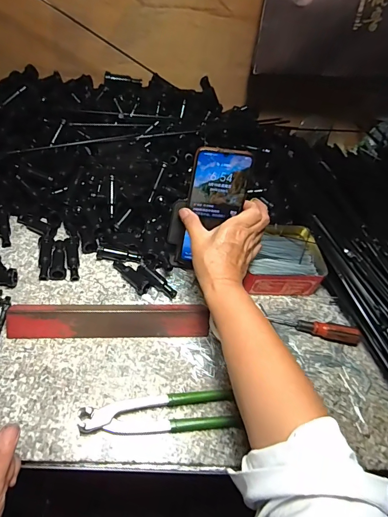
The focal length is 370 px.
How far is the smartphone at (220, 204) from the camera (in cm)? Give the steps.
Edge pixels: (208, 146), (189, 262)
Physical size parallel to the image plane ≈ 16.4 cm
Size in pixels = √((208 − 189)² + (262 − 146)²) = 118 px
Distance from the camera = focal length × physical size / size in pixels = 370 × 16.4 / 118 = 51.4 cm
